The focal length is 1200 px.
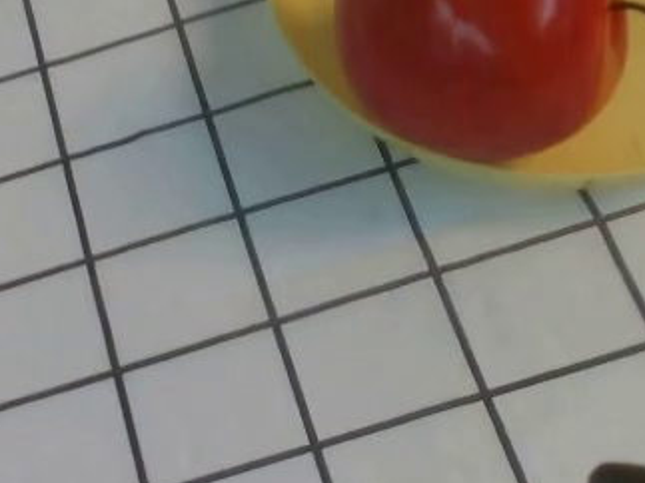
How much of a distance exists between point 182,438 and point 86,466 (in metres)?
0.03

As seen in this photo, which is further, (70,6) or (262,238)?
(70,6)

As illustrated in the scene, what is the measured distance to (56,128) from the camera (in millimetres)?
386

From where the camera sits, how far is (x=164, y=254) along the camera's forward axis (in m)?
0.36

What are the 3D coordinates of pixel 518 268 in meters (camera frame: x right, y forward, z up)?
(0.054, 0.339, -0.008)

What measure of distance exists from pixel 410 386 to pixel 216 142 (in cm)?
10.2

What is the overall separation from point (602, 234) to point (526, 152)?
31mm

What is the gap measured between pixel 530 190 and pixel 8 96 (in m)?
0.17

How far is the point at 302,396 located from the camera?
0.33 metres

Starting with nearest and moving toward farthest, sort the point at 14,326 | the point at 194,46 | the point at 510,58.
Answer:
the point at 510,58 → the point at 14,326 → the point at 194,46

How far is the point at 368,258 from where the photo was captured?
13.66 inches

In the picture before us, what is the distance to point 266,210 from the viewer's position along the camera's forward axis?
1.179 ft

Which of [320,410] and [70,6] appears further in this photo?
[70,6]

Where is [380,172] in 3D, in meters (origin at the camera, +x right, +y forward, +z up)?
(0.017, 0.361, 0.020)

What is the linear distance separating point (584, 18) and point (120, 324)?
0.15 metres

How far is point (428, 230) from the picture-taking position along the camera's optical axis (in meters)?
0.35

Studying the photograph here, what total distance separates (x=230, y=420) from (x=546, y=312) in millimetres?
90

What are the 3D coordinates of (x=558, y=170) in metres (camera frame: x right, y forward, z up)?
(0.066, 0.347, 0.020)

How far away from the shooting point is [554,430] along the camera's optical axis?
0.31m

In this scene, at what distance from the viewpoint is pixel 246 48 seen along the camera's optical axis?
0.39 m

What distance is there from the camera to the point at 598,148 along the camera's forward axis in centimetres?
35.2

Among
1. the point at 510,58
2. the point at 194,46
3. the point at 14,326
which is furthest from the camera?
the point at 194,46

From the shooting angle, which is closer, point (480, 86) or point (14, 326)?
point (480, 86)
